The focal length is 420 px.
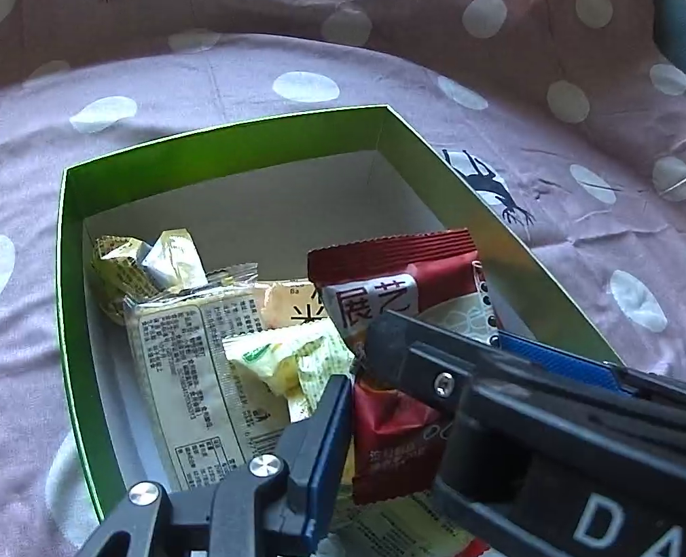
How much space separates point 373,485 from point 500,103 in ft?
1.708

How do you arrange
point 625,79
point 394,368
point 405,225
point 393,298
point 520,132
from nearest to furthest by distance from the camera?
point 394,368 → point 393,298 → point 405,225 → point 520,132 → point 625,79

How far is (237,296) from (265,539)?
11.5cm

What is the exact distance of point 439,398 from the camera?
3.39 inches

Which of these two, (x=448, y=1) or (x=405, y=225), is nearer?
(x=405, y=225)

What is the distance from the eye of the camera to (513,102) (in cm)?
50.8

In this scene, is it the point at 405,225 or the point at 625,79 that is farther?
the point at 625,79

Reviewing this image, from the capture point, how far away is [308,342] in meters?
0.138

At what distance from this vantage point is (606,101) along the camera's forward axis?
0.506 metres

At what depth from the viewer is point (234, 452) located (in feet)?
0.477

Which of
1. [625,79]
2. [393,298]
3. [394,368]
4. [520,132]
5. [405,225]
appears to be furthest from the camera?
[625,79]

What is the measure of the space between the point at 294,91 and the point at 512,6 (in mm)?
372

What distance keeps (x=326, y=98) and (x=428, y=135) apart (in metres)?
0.111

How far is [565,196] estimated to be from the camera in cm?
38.4

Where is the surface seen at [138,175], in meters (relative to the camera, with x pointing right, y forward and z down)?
(-0.117, 0.209, -0.056)

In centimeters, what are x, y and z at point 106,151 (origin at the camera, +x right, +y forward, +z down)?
(-20.4, 30.1, -10.4)

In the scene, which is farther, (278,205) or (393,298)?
(278,205)

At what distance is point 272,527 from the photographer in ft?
0.229

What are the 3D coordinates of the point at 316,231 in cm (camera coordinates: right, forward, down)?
(-1.8, 27.2, -3.1)

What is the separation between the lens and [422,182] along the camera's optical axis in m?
0.247

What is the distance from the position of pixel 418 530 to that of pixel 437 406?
3.69 inches

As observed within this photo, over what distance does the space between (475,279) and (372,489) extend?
0.261 ft

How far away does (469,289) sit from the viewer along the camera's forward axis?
5.48 inches
